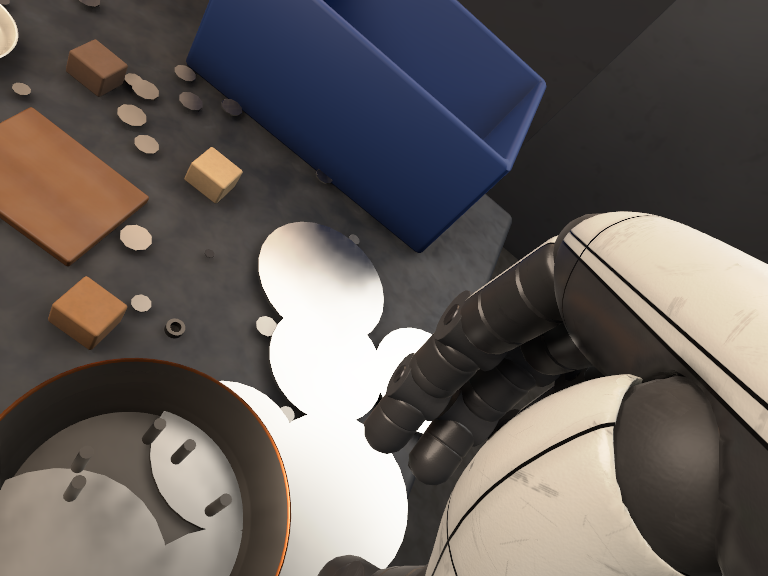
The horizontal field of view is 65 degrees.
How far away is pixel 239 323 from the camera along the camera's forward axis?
2.257 feet

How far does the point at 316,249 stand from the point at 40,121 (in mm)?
345

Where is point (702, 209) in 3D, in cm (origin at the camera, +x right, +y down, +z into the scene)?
(106.1, -26.2, 200.0)

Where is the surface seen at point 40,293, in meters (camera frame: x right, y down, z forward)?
(-0.335, 0.005, 0.585)

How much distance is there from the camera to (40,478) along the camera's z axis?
0.50 metres

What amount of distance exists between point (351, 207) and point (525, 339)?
710 mm

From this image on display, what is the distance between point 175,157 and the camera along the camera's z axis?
2.490ft

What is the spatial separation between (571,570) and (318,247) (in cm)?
71.5

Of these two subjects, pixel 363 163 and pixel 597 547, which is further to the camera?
pixel 363 163

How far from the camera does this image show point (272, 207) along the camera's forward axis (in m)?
0.81

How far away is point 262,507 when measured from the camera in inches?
22.14

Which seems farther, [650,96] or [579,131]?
[579,131]

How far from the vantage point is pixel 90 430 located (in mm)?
541

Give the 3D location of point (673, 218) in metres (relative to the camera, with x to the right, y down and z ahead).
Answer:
(0.992, -0.238, 2.056)

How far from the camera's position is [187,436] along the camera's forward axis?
1.899ft

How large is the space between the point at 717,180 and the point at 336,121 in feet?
5.21

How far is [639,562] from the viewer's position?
0.09 metres

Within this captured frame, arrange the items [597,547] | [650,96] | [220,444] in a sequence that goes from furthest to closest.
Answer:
[650,96] → [220,444] → [597,547]

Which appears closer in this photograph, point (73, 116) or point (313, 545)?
point (313, 545)

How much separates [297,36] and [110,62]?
0.757ft

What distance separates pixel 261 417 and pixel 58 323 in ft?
0.71

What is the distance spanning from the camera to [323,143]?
2.787ft

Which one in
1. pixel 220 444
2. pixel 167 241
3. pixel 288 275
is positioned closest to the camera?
pixel 220 444
